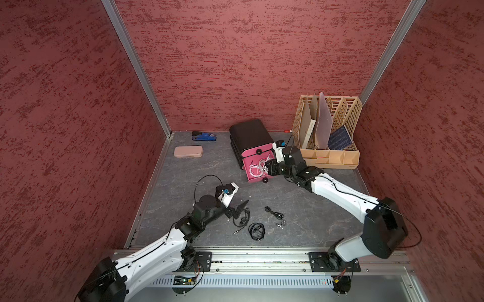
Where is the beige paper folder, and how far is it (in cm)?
(307, 124), 90.0 cm
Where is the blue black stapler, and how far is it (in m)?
(196, 136), 1.181 m
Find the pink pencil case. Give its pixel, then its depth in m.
(179, 151), 1.105 m
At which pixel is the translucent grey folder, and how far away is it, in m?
(323, 127), 1.050 m
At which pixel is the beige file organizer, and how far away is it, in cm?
(323, 127), 105.2 cm
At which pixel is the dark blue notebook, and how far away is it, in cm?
(340, 139), 103.7 cm
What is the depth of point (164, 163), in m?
1.094
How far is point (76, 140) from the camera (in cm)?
59.7
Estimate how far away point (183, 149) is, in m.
1.123
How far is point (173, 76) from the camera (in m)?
0.964
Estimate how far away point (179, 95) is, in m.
1.051
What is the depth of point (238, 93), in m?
1.040
